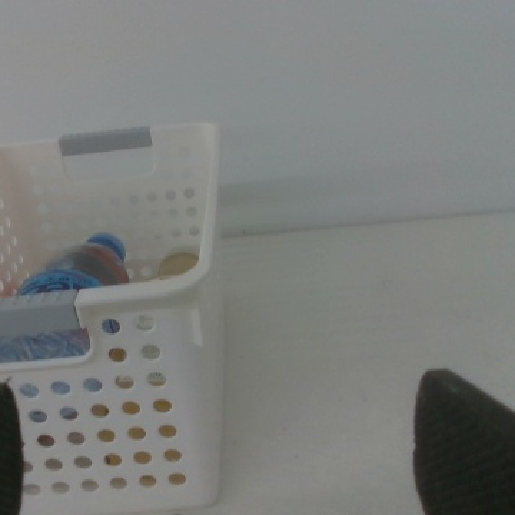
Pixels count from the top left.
From the hand's current position, the white perforated plastic dustbin seen at x=148, y=376 is to the left.
Looking down the gripper's axis, the fingertips are behind the white perforated plastic dustbin seen at x=148, y=376 by fifteen centimetres.
